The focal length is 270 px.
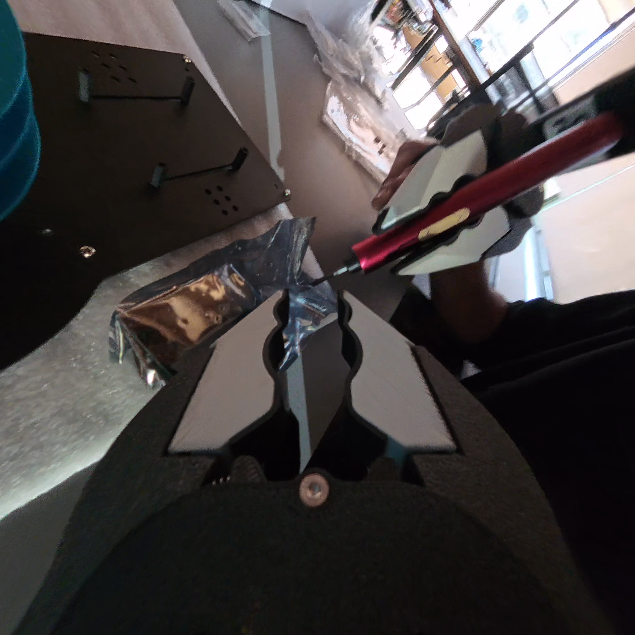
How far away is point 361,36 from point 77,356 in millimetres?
607

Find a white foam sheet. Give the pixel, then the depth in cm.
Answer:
[51, 395], 10.7 cm

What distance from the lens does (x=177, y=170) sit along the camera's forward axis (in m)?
0.167

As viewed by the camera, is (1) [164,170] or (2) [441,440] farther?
(1) [164,170]

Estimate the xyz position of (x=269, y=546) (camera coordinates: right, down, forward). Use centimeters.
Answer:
(-0.8, 3.8, 4.4)

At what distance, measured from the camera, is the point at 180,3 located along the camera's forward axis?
0.239 meters

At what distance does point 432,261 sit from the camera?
148mm

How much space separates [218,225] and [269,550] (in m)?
0.170

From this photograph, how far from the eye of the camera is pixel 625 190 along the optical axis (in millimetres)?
2640

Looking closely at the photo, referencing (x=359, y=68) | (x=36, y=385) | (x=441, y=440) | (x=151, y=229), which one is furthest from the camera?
(x=359, y=68)

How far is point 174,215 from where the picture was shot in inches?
6.12

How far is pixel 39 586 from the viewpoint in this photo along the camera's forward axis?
92 mm

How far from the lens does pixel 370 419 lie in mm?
69

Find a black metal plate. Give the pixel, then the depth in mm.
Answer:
[120, 154], 148 mm

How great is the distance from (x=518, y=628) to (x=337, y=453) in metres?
0.161

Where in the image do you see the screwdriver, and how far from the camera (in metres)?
(446, 220), 0.149 metres

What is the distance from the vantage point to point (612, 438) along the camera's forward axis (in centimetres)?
19.6

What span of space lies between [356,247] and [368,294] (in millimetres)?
119

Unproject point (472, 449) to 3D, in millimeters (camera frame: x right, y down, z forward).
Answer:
(36, 31, 63)

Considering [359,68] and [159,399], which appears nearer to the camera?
[159,399]

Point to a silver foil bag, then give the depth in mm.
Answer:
(192,309), 122 mm
